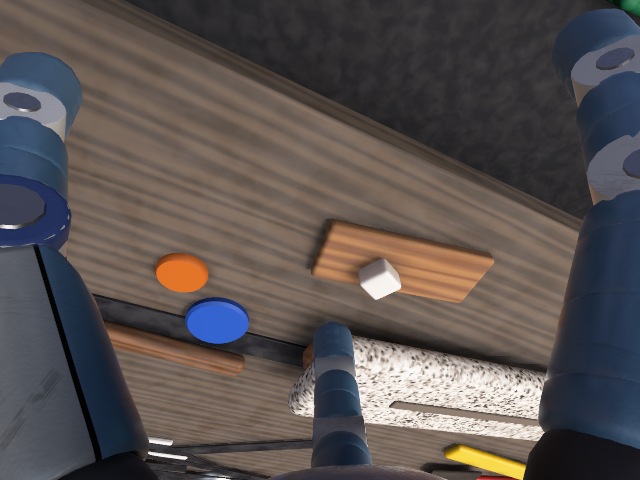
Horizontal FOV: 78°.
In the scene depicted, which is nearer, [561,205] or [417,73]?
[417,73]

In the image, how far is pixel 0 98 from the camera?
8.4 cm

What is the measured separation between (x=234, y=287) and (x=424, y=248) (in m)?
0.257

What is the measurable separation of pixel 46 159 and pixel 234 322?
51.4 centimetres

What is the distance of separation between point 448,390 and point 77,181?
56.6cm

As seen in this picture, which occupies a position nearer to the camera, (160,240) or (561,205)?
(160,240)

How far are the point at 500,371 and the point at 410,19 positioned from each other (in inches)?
34.69

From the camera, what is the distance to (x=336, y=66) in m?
1.107

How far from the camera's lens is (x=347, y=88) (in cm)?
114.9

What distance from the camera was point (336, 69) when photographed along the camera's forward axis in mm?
1112

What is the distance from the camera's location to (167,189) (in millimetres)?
432

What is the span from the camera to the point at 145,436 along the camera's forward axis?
57 mm

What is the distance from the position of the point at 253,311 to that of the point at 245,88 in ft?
1.072

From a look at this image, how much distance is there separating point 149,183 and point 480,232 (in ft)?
1.276

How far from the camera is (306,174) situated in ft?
1.394

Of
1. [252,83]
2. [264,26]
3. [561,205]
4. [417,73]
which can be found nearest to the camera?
[252,83]

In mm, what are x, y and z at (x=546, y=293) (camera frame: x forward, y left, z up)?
(574, -327, -77)

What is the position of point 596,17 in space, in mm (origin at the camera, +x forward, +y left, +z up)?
(96, -67, 54)

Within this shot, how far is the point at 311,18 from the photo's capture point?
1.024 m

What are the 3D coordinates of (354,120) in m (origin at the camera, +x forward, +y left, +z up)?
(0.407, -0.035, 0.122)

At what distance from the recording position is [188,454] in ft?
2.985

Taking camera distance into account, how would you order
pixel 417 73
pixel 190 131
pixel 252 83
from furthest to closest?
1. pixel 417 73
2. pixel 190 131
3. pixel 252 83

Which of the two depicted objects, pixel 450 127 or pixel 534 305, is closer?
pixel 534 305
